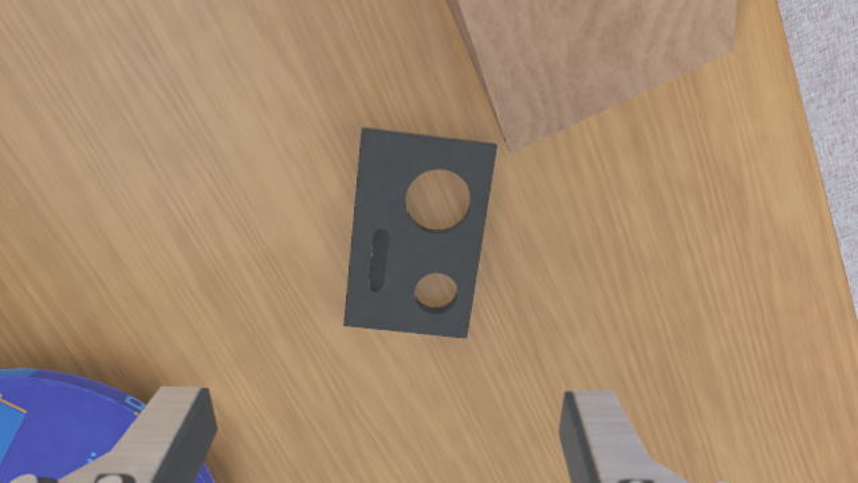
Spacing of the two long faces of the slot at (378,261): 0.7 centimeters
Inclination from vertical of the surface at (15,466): 90°
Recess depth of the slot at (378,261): 0.3 centimeters
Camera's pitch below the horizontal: 74°
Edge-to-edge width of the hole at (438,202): 3.1 centimeters
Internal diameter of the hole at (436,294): 2.2 centimeters
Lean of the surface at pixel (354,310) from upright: 90°
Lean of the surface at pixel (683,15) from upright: 58°
